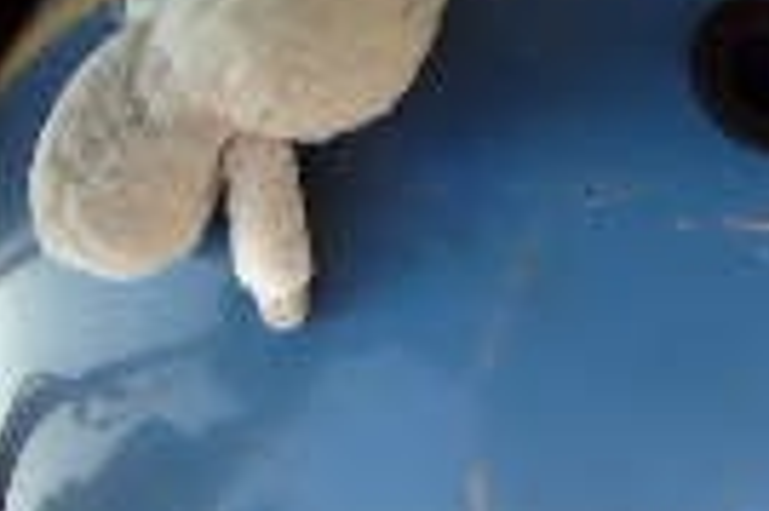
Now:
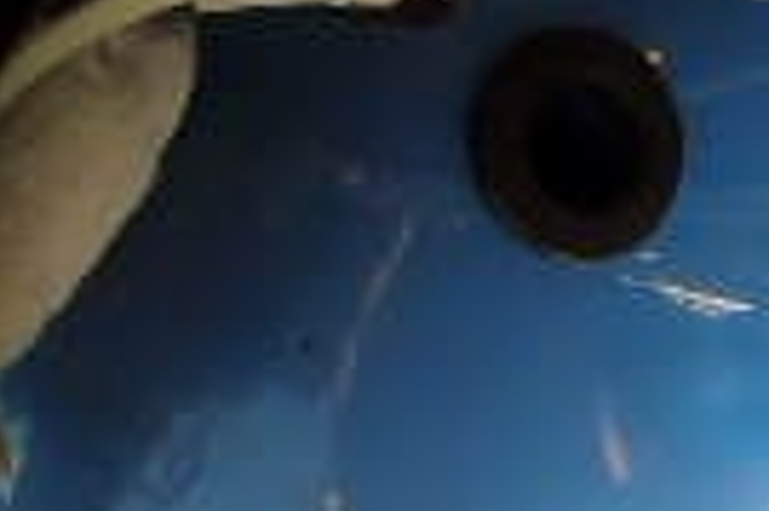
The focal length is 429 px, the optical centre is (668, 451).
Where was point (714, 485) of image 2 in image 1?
out of view
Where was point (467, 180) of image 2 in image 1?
[696, 97]
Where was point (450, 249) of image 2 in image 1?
[686, 142]
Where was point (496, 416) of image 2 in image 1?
[713, 266]
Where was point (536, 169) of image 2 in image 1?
[741, 91]
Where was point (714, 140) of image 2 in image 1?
out of view
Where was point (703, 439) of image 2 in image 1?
out of view
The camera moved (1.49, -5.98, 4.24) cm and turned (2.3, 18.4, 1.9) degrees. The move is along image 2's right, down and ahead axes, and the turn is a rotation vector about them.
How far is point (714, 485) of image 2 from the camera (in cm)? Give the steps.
Same point in image 1: out of view, so can't triangulate
Depth ≈ 22.8 cm
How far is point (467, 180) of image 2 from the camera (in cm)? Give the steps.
Same point in image 1: (696, 97)
Lens distortion: too large to triangulate
Depth ≈ 9.5 cm
